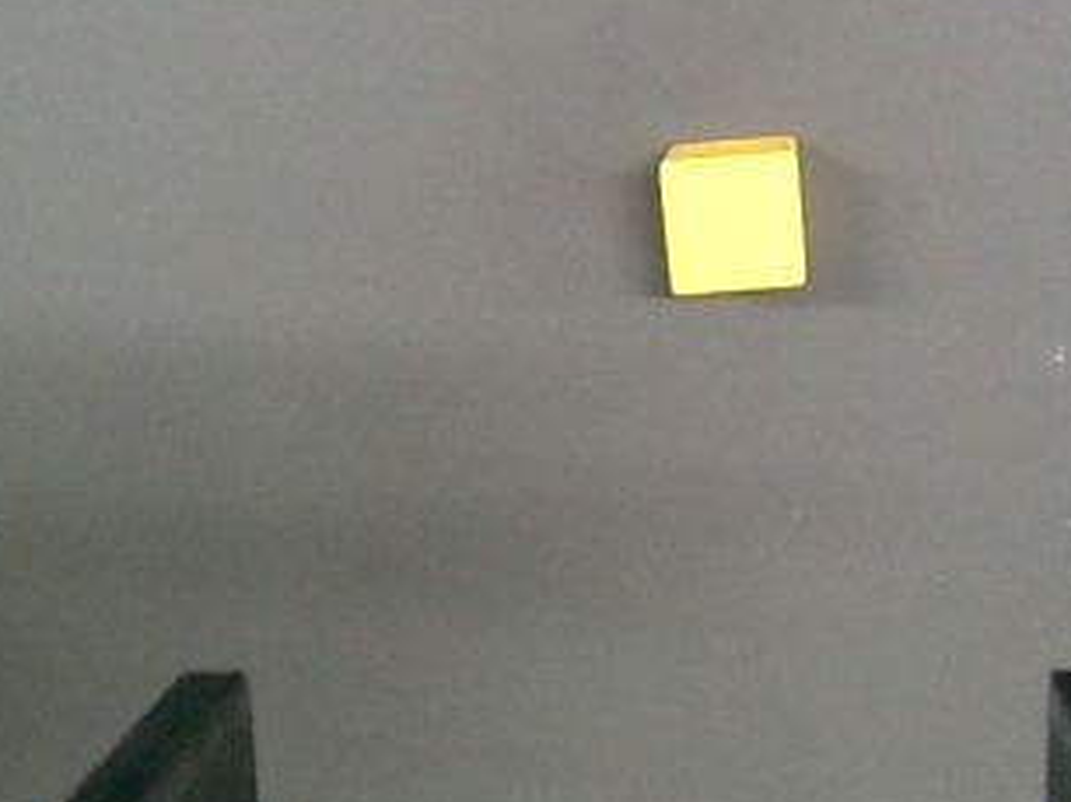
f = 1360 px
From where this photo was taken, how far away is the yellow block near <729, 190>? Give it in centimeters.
I'd estimate 49.5 centimeters.
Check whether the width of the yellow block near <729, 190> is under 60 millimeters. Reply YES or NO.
YES
